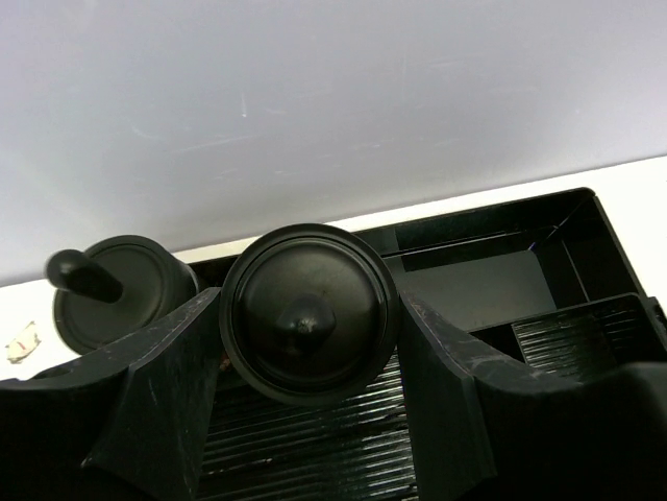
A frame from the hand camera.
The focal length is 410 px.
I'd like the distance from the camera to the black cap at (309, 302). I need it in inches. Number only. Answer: 4.8
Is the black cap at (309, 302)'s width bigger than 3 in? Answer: No
